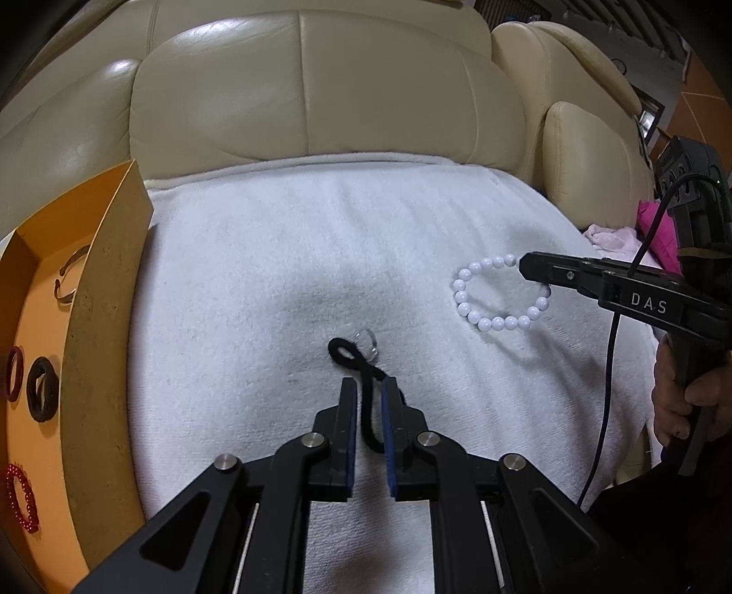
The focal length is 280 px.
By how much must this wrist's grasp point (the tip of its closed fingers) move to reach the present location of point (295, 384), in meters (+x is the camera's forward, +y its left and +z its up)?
(0.016, 0.038, -0.004)

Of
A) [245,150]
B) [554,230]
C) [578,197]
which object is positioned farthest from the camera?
[578,197]

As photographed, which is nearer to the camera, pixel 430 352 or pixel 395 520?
pixel 395 520

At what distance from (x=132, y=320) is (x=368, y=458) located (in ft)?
0.59

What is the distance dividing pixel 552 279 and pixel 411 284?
0.10 metres

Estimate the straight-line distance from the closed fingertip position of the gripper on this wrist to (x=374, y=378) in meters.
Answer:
0.03

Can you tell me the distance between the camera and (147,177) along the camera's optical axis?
9.76 inches

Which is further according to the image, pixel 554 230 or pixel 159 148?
pixel 554 230

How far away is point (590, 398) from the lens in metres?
0.17

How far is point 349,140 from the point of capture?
304mm

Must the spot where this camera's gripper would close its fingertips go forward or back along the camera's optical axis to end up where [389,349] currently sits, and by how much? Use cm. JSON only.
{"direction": "forward", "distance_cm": 3.7}

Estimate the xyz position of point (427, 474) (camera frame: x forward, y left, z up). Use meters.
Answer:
(0.067, -0.017, -0.044)

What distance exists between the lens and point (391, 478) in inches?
2.74

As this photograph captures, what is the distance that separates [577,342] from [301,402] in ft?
0.76

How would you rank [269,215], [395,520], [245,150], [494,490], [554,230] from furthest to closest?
[554,230] → [245,150] → [269,215] → [395,520] → [494,490]

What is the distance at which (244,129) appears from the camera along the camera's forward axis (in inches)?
9.95

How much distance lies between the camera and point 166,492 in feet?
0.33

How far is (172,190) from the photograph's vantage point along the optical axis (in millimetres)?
243

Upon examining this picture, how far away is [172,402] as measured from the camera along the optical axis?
12.7cm

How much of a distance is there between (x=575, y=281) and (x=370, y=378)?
0.14 m

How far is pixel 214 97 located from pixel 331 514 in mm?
408

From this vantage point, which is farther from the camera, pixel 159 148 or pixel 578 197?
pixel 578 197

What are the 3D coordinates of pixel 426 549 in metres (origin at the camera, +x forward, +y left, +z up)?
(0.110, -0.033, -0.128)

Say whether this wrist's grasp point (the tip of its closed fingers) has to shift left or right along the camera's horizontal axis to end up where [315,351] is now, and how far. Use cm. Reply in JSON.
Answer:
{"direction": "left", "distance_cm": 2.8}

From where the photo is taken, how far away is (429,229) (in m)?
0.24

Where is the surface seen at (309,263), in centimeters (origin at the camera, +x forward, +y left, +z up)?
(19.6, 4.0, 3.6)

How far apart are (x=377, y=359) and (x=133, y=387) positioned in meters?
0.15
